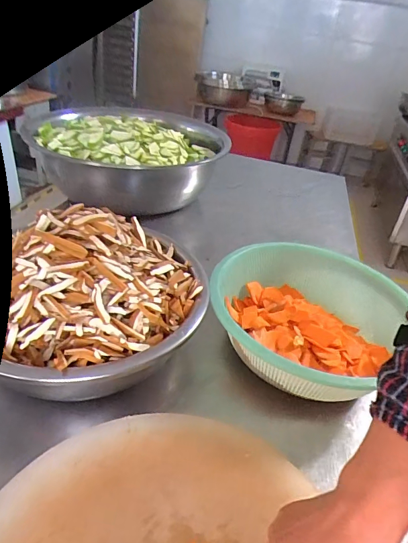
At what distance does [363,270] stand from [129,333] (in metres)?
0.487

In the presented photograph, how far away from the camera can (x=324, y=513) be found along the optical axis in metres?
0.291

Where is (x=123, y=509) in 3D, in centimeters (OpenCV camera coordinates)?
(-8.9, 26.0, 42.3)

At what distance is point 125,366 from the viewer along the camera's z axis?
0.462 metres

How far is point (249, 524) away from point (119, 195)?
80.2cm

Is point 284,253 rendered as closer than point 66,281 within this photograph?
No

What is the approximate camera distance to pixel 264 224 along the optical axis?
1.175m

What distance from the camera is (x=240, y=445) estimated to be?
494 millimetres

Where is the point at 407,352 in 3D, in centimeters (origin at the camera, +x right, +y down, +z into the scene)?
(15.5, 6.2, 29.3)

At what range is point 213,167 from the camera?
1.328 metres

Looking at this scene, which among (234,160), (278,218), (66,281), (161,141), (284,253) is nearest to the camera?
(66,281)

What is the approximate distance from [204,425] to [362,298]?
0.406 m

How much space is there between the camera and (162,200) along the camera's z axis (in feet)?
3.389

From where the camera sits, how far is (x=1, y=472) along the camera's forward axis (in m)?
0.511

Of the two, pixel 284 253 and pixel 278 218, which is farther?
pixel 278 218

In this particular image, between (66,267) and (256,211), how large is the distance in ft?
2.645

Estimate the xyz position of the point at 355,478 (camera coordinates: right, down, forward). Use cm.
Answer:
(11.5, 15.8, 29.4)

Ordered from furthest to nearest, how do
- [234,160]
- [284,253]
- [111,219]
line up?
[234,160] > [284,253] > [111,219]

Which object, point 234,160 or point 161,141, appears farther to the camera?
point 234,160

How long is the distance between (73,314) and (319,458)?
38.3 centimetres

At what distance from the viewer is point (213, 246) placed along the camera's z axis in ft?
3.697

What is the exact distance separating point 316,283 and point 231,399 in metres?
0.289

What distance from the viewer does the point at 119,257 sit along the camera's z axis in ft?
1.774
